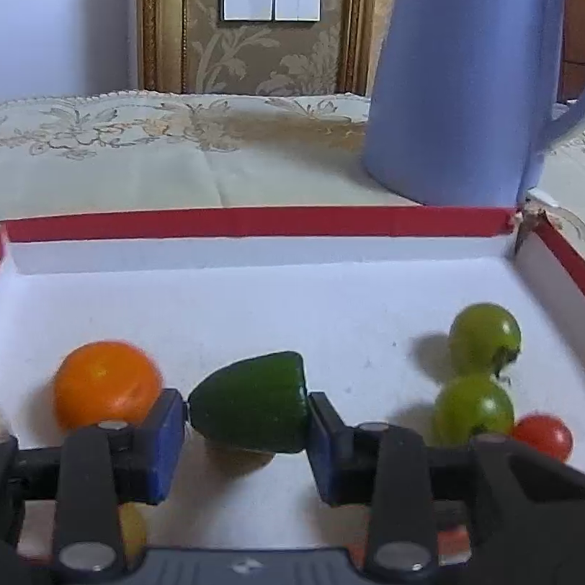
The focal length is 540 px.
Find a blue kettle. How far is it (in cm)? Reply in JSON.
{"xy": [463, 127], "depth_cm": 34.8}
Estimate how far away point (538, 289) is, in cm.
28.7
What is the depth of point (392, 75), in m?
0.37
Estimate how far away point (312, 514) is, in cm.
17.6
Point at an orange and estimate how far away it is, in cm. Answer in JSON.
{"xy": [103, 381], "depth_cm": 18.1}
